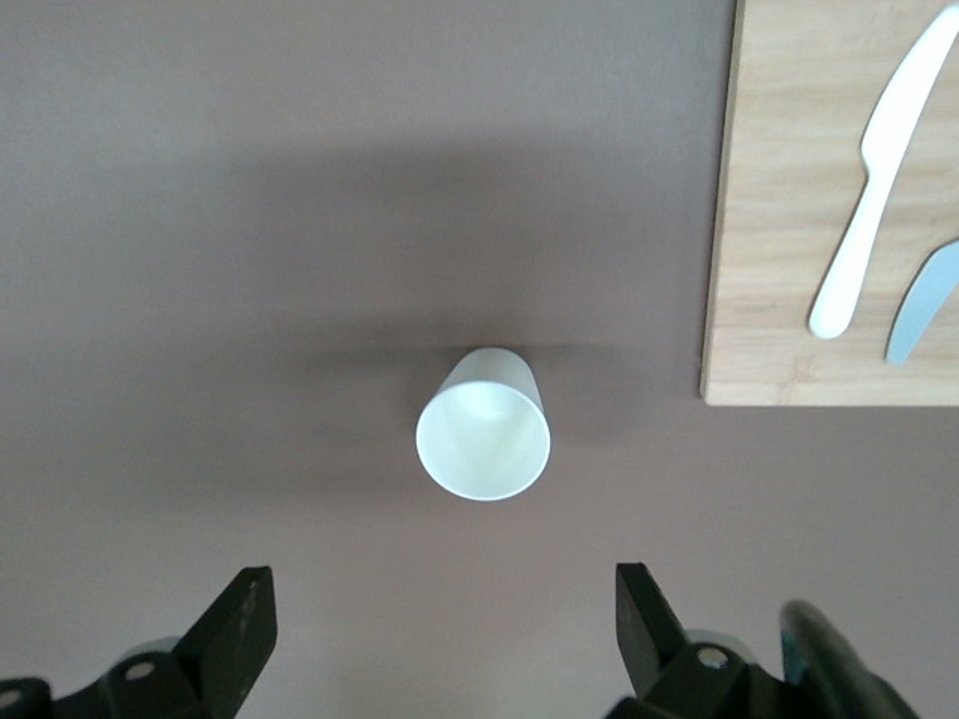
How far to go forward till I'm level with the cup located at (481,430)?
0.230 m.
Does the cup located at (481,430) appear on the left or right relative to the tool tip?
Right.
